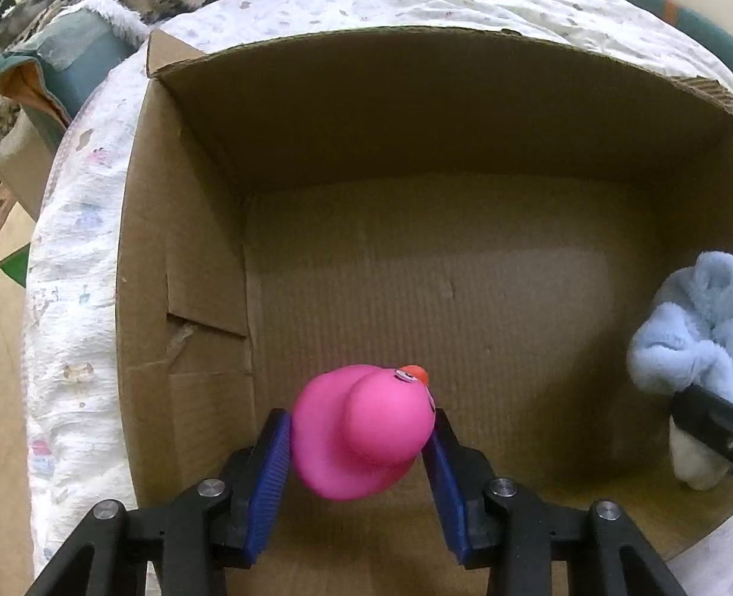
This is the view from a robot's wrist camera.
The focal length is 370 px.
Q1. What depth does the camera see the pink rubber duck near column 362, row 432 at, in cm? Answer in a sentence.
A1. The camera sees the pink rubber duck near column 362, row 432 at a depth of 9.2 centimeters.

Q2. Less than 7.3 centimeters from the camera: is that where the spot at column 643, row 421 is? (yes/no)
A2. No.

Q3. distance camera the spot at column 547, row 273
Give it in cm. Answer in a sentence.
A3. Along the camera's viewing axis, the spot at column 547, row 273 is 18.3 centimeters out.

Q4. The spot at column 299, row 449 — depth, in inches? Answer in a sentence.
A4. The camera is separated from the spot at column 299, row 449 by 4.1 inches.

